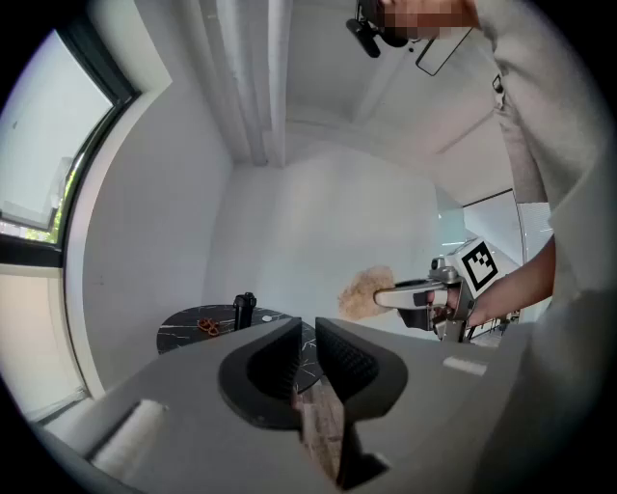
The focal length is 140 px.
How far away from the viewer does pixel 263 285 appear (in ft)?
4.04

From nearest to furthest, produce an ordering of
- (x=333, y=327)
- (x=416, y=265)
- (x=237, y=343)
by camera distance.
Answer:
(x=237, y=343), (x=333, y=327), (x=416, y=265)

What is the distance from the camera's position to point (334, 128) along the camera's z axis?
1584 mm

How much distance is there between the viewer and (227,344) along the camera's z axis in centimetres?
6.1

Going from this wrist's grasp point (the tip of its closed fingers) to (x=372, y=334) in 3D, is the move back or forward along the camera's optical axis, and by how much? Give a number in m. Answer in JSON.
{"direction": "back", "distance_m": 0.037}

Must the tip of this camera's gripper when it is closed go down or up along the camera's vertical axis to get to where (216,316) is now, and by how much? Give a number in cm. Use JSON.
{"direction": "down", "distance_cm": 34.6}

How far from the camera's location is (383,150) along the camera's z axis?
63.08 inches

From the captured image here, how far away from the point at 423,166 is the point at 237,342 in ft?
8.73

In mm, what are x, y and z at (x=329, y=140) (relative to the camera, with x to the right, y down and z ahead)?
(259, -1303, 1545)

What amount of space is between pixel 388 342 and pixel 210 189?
1.44 meters

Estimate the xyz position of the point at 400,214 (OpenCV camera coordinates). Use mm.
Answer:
(1054, -363, 1479)

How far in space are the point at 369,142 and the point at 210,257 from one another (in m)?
2.30

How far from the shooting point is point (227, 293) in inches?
46.96

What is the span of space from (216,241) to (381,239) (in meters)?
1.62

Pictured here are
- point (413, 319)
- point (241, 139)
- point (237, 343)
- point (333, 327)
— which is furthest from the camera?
point (241, 139)

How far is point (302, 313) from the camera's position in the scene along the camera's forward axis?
1.23m

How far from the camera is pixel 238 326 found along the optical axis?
0.56 meters

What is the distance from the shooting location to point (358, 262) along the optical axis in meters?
1.34

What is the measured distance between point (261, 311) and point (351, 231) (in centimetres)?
105.4

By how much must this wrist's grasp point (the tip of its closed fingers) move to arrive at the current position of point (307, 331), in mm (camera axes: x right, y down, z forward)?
(-14, 438, 662)

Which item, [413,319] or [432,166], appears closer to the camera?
[413,319]

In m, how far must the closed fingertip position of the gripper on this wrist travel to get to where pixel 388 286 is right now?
0.16

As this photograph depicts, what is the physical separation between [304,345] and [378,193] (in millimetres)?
1598

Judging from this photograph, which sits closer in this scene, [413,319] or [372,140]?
[413,319]

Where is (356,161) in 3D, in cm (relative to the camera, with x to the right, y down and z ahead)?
(56.6, -100.0, 152.6)

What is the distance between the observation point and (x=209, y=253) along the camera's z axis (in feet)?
4.01
